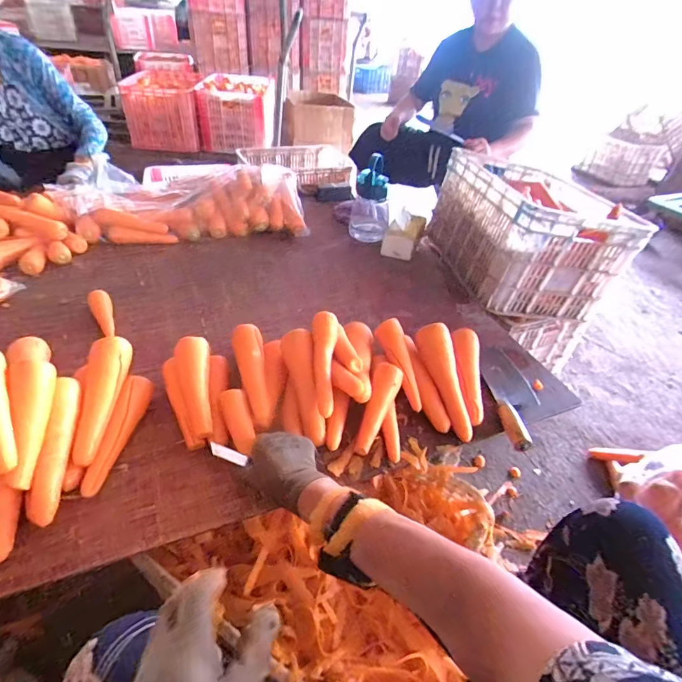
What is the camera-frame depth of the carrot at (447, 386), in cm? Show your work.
Edge pixels: (428, 324), (468, 442)
True size across the view ≈ 21.9 cm
Size in pixels = sqrt((468 - 428)^2 + (442 - 324)^2) = 125 px
Focal length ≈ 400 px
Distance from the camera = focal length * true size / size in pixels = 400 * 21.9 / 125 = 70.1 cm
